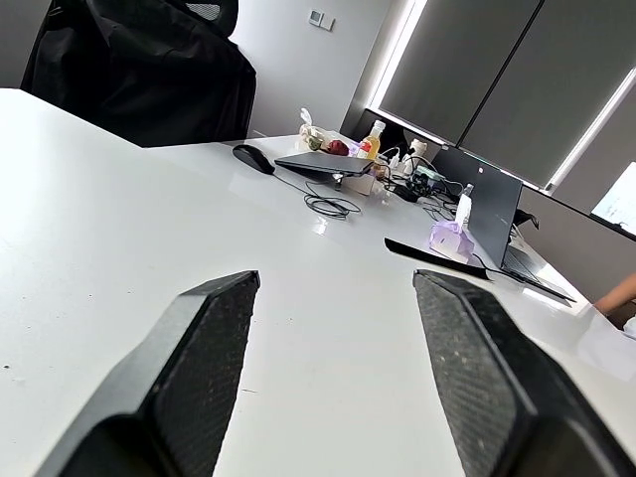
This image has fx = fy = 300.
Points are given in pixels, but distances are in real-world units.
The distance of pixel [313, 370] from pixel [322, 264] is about 195mm.
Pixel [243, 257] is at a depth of 378mm.
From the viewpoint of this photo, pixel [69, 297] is 237mm away.
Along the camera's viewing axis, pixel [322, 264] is 446mm out.
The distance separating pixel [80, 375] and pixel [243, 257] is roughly 206mm.
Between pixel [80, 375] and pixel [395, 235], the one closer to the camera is pixel [80, 375].
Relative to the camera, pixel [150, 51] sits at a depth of 630mm.
